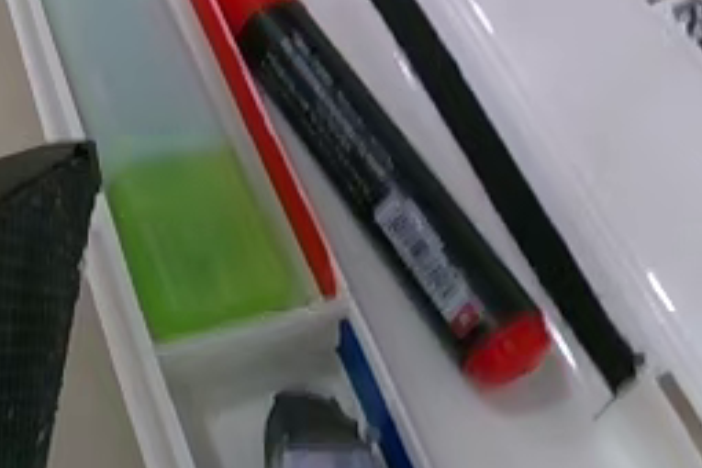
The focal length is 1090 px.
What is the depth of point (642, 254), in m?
0.24
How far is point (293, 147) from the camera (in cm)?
25.3
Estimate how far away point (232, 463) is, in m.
0.20
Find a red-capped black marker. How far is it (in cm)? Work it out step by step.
Pixel: (447, 268)
Edges: (329, 178), (396, 129)
Size in pixels = sqrt((396 - 329)**2 + (178 - 129)**2) = 83 px
Actual size ~ 1.8 cm
Distance from the camera = focal length * actual size / size in pixels = 1090 * 1.8 / 83 = 23.6 cm
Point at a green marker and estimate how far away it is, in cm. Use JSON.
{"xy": [210, 262], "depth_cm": 21.2}
